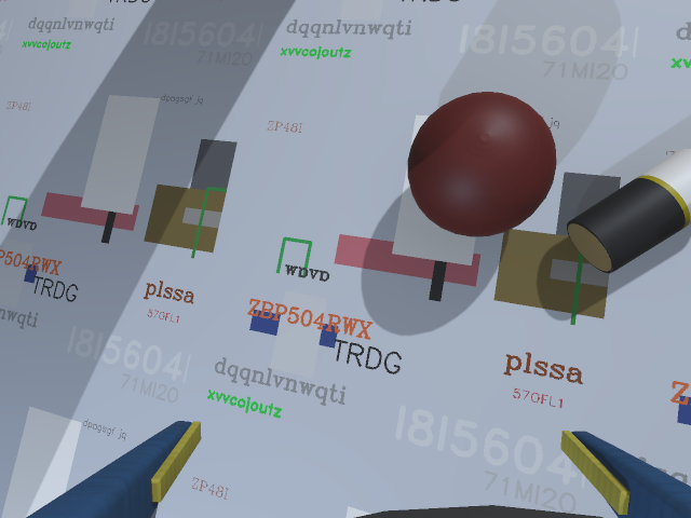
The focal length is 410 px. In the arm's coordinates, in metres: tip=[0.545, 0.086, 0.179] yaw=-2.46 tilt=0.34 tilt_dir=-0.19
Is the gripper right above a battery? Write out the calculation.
Battery: at (636, 215)
Spot straight below the gripper: (405, 386)
Offset right in the picture ~ 0.088 m
Offset up in the picture ~ 0.072 m
Picture right, in the arm's axes = (cos(yaw), sin(yaw)) = (cos(-2.46), sin(-2.46)) = (-0.777, -0.630)
Picture up, in the arm's axes = (-sin(yaw), cos(yaw)) = (0.630, -0.777)
Move = offset right * picture right + offset up * picture up = 0.088 * (-0.777, -0.630) + 0.072 * (0.630, -0.777) = (-0.023, -0.111) m
Goal = tip + move = (0.545, 0.086) + (-0.023, -0.111) = (0.522, -0.025) m
Distance to move = sqrt((-0.023)**2 + (-0.111)**2) = 0.113 m
Lined up (within 0.02 m)? 0.113 >= 0.02, so no
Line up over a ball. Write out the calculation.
Ball: at (482, 164)
Spot straight below the gripper: (405, 386)
Offset right in the picture ~ 0.030 m
Offset up in the picture ~ 0.084 m
Picture right, in the arm's axes = (cos(yaw), sin(yaw)) = (cos(-2.46), sin(-2.46)) = (-0.777, -0.630)
Picture up, in the arm's axes = (-sin(yaw), cos(yaw)) = (0.630, -0.777)
Move = offset right * picture right + offset up * picture up = 0.030 * (-0.777, -0.630) + 0.084 * (0.630, -0.777) = (0.030, -0.084) m
Goal = tip + move = (0.545, 0.086) + (0.030, -0.084) = (0.575, 0.002) m
Distance to move = sqrt(0.030**2 + (-0.084)**2) = 0.089 m
Lined up before the move (within 0.02 m)? 0.089 >= 0.02, so no
